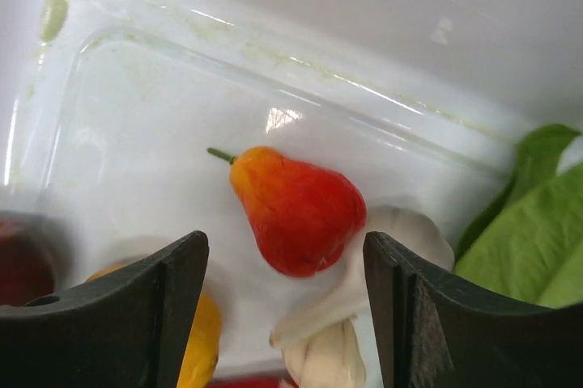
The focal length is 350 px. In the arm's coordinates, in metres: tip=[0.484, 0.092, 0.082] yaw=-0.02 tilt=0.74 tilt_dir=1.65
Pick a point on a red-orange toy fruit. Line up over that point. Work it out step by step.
Red-orange toy fruit: at (304, 205)
Going straight down, the gripper lands at: (290, 225)
Offset right in the image ≈ 0.007 m
Offset up in the image ≈ 0.009 m
Image right, in the arm's axes = (cos(yaw), sin(yaw)) = (cos(-0.02), sin(-0.02)) = (1.000, -0.020)
Image up, in the arm's axes = (-sin(yaw), cos(yaw)) = (0.020, 1.000)
Move = offset right × image right + offset up × image up = 0.007 × (1.000, -0.020) + 0.009 × (0.020, 1.000) = (0.007, 0.009) m
Goal = tip + move = (0.484, 0.092) + (0.007, 0.009) = (0.491, 0.101) m
Distance to move = √(0.007² + 0.009²) = 0.011 m
Lined up before the move (within 0.02 m)? 0.011 < 0.02, so yes
